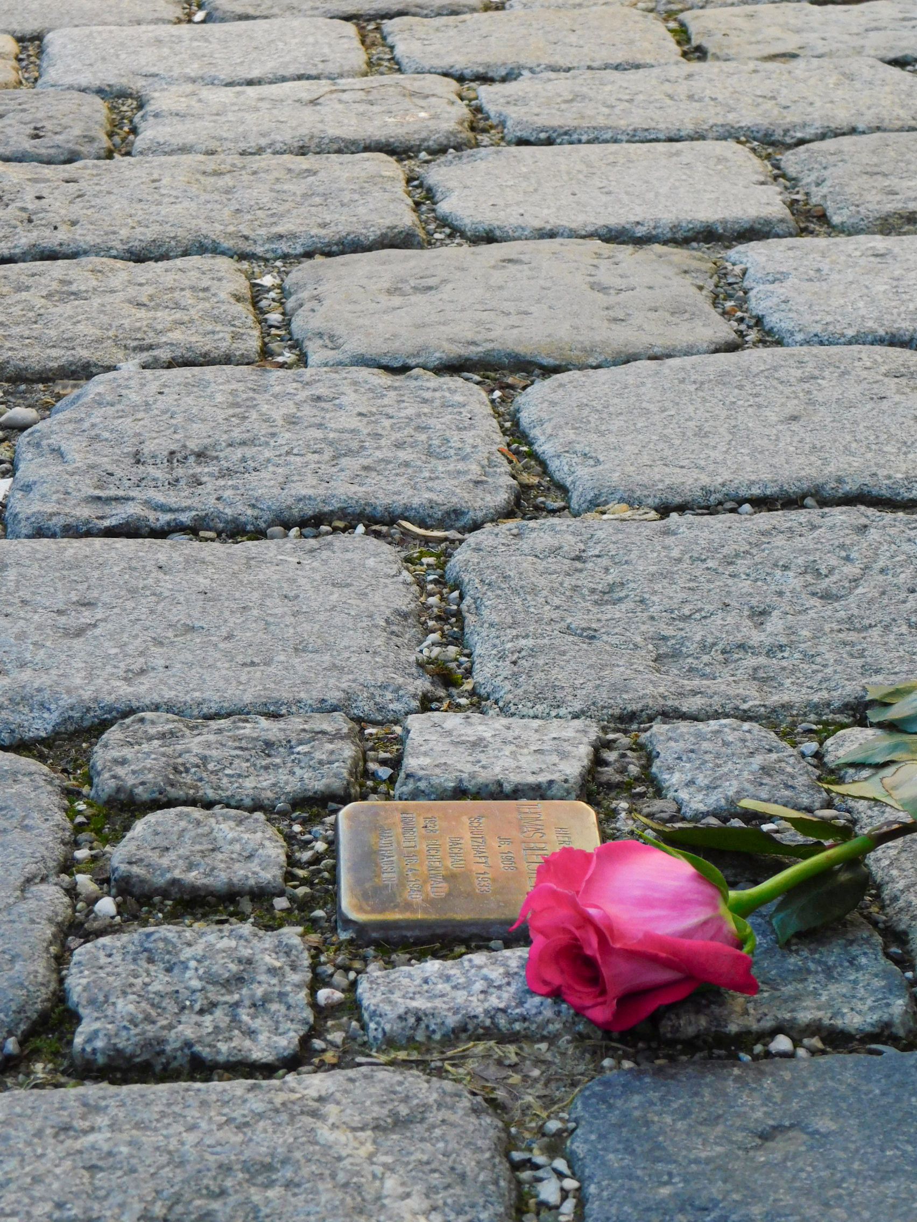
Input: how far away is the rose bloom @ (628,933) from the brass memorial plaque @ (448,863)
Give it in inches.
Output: 4.8in
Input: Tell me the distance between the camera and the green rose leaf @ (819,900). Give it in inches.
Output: Close to 30.3in.
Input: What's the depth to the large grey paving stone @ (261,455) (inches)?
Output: It's roughly 43.8in from the lens.
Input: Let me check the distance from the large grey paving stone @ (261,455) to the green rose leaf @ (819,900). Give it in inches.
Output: I'd say 17.8in.
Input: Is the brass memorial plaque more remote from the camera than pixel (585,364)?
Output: nope
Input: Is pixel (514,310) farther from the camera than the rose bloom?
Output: yep
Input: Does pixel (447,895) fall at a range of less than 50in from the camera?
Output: yep
